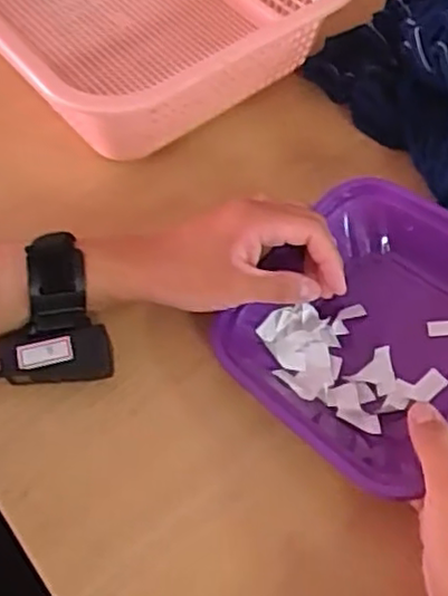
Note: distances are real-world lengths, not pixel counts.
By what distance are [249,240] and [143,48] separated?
316 mm

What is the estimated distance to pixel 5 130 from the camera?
2.050 feet

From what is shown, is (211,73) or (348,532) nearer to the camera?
(348,532)

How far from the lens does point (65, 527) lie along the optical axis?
0.459 m

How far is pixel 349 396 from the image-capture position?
19.40 inches

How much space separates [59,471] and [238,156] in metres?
0.296

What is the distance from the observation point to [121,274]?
484 mm

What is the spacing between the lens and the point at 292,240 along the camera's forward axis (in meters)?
0.480

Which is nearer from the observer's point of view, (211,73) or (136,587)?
(136,587)

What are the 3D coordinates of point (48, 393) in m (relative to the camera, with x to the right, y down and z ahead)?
(-0.117, 0.062, 0.505)

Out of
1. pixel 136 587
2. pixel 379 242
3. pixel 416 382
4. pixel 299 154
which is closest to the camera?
pixel 136 587

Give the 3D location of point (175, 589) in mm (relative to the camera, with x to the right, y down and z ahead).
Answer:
(-26, 162, 436)

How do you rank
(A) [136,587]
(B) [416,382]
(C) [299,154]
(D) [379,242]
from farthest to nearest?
(C) [299,154]
(D) [379,242]
(B) [416,382]
(A) [136,587]

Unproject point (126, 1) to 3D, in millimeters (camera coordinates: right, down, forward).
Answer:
(-104, -315, 747)

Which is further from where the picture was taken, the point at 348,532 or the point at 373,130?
the point at 373,130

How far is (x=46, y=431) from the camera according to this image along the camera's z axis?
0.492 metres

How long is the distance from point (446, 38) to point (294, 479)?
1.162 feet

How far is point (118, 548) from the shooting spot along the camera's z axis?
450mm

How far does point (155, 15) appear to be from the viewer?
2.386 ft

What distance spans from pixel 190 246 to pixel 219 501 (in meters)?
0.158

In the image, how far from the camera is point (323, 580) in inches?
17.03

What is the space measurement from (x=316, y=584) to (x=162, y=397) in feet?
0.490

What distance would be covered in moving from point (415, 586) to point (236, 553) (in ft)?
0.336
